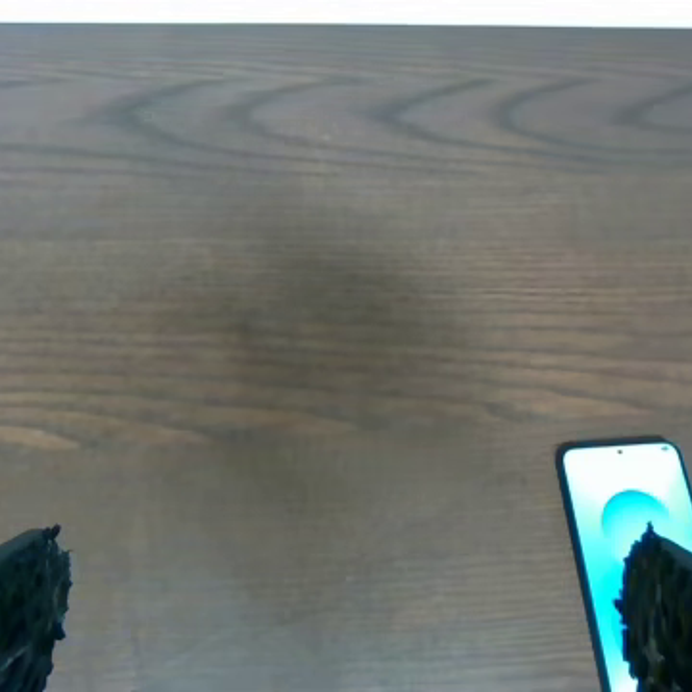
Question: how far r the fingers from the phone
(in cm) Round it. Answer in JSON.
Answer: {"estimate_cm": 32}

